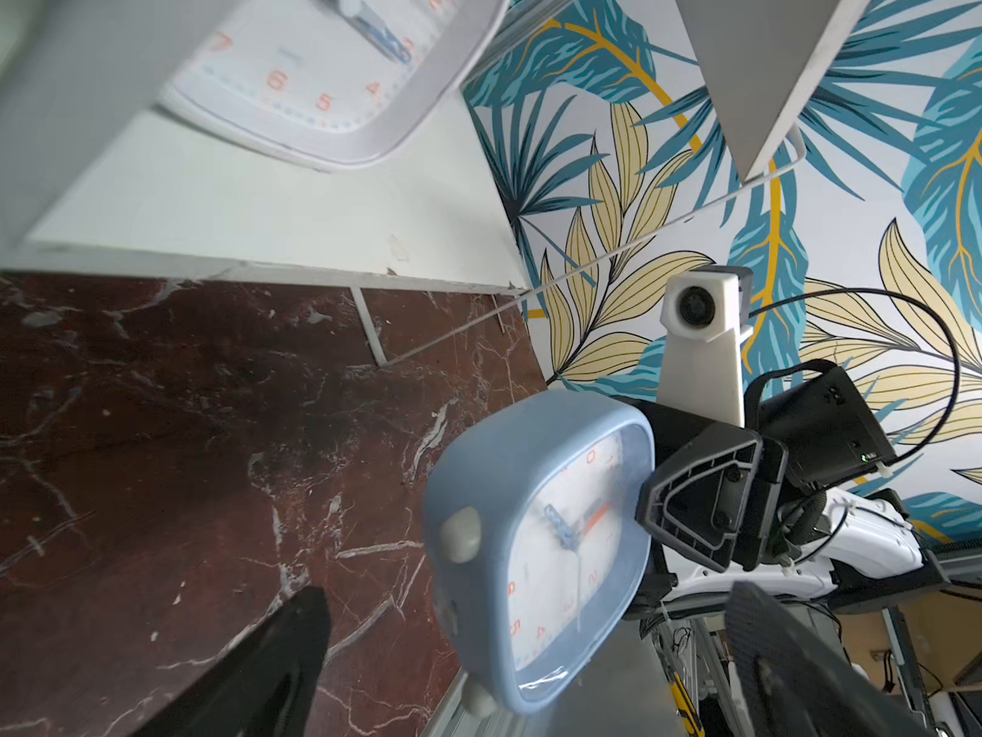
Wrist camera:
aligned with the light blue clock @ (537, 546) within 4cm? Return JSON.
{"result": true}

